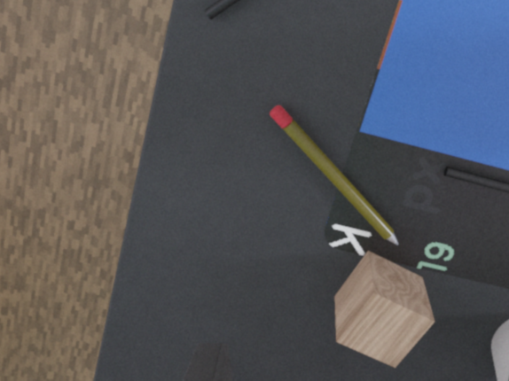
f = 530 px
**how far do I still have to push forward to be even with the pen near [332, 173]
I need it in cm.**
Approximately 19.7 cm.

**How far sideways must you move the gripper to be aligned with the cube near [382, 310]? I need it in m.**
Estimate: 0.025 m to the right.

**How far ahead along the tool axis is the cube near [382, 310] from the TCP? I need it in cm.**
About 15.8 cm, forward only.

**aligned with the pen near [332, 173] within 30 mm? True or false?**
false

